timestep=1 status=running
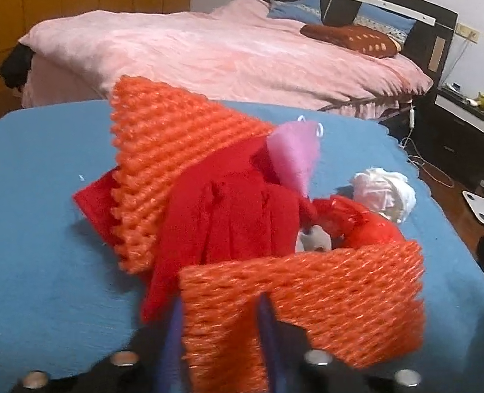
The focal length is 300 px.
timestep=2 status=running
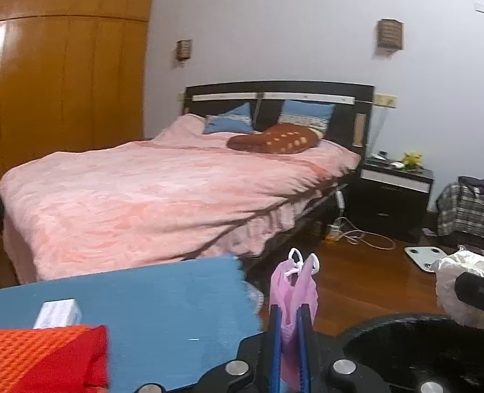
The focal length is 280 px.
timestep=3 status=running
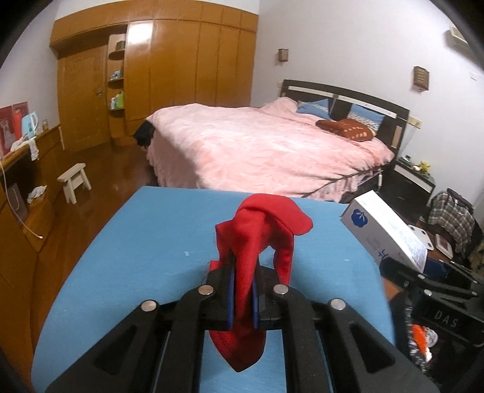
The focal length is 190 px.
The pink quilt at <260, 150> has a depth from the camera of 66.0 centimeters.
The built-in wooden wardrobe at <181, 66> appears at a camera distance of 214.5 centimeters.
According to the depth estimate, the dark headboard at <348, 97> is 168.5 centimeters from the camera.
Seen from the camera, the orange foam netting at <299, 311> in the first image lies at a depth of 11.8 centimeters.
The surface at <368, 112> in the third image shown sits 149.0 centimeters from the camera.
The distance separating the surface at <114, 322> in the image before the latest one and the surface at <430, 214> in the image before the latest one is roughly 205.4 centimeters.
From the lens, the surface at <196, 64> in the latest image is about 224.4 centimeters away.
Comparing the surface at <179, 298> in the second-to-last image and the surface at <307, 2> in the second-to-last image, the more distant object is the surface at <307, 2> in the second-to-last image.
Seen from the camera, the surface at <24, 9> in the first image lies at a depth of 174.4 centimeters.
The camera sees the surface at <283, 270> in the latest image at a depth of 12.2 centimeters.
